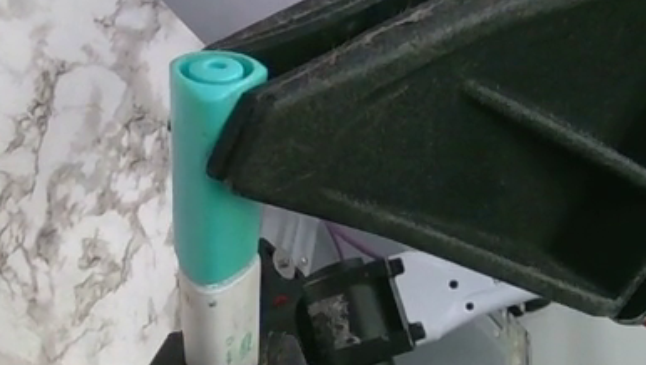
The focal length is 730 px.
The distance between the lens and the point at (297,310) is 54.8cm.
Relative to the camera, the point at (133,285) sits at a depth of 50.9cm.
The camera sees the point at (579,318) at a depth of 268.9cm.
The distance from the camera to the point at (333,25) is 10.3cm.
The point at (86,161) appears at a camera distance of 51.9cm.
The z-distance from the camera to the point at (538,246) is 12.9cm.
